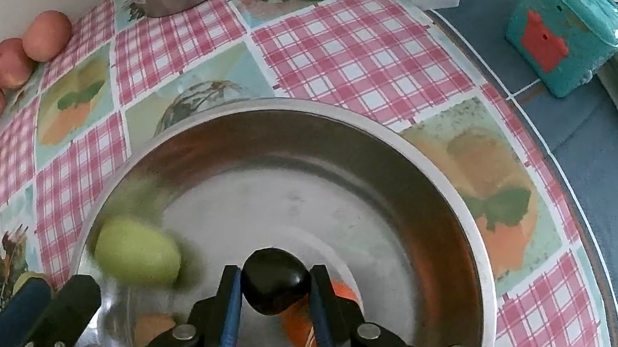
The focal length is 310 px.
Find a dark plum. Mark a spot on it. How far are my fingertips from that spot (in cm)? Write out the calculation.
Where the fingertips would meet: at (274, 280), depth ≈ 12.9 cm
Dark plum: at (275, 281), depth ≈ 11.7 cm
Forward = object depth - fingertip depth = 11.7 - 12.9 = -1.2 cm
Right of the fingertips ≈ 0.0 cm
Down from the fingertips ≈ -0.3 cm
Distance = sqrt(forward^2 + right^2 + down^2) = sqrt((-1.2)^2 + 0.0^2 + (-0.3)^2) = 1.2 cm
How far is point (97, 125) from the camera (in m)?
0.24
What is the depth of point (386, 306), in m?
0.14
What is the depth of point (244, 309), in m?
0.17
